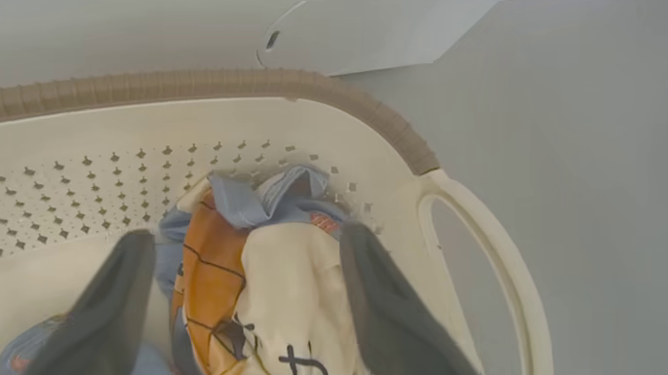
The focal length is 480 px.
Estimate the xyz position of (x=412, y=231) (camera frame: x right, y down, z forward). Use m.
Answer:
(0.038, 0.022, 0.241)

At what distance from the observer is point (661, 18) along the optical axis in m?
0.534

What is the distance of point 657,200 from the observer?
0.451 m

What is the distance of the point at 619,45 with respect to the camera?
501 mm

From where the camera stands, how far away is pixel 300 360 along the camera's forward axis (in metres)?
0.220

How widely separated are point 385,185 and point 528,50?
0.296 metres

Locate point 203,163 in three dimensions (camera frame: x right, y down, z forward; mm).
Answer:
(-68, -12, 240)

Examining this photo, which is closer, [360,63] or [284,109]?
[284,109]

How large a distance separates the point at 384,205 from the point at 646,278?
293mm

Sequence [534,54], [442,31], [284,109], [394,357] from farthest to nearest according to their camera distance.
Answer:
[534,54], [442,31], [284,109], [394,357]

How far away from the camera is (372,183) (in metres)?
0.247

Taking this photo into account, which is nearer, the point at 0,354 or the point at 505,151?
the point at 0,354

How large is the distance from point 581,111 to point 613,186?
2.84 inches

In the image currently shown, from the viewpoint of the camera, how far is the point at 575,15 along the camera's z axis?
496 mm

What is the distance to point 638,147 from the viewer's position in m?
0.465

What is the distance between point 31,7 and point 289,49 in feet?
0.473

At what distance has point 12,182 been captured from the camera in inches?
7.75

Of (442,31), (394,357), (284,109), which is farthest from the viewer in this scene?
(442,31)

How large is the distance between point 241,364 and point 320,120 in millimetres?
126

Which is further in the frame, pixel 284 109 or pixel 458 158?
pixel 458 158

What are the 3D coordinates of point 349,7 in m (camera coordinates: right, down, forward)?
(0.008, -0.099, 0.264)

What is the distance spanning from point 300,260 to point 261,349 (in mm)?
46

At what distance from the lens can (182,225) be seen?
0.915 feet
